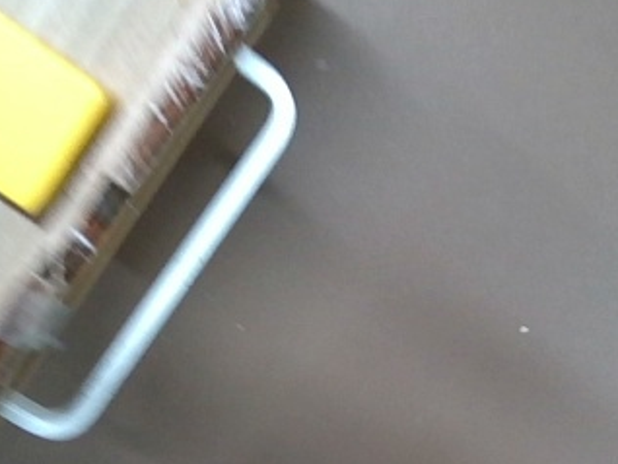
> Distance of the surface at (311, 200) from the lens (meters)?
0.426
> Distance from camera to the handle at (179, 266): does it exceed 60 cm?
no
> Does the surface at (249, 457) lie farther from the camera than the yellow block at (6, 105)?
yes
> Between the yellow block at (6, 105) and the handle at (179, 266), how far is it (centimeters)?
8.3
